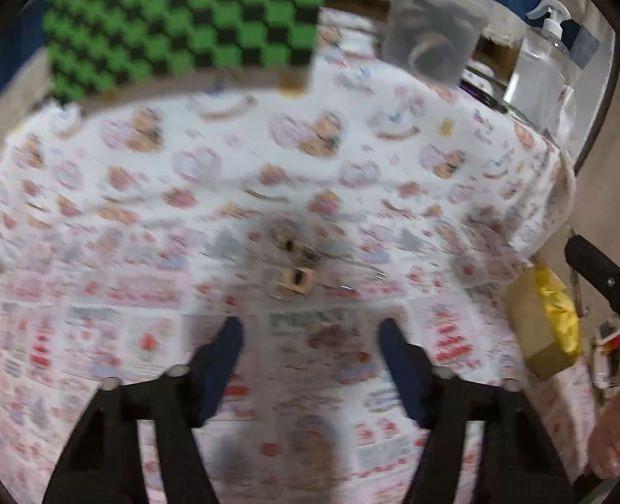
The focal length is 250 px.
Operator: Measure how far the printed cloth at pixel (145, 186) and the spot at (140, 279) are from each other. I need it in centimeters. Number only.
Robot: 7.6
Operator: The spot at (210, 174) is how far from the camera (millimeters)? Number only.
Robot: 178
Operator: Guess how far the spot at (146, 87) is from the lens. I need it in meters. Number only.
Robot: 0.112
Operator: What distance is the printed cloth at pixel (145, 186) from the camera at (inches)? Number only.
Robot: 6.7
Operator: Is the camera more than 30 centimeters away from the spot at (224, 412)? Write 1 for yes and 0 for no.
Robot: 0
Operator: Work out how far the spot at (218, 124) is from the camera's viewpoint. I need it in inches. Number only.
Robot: 5.8
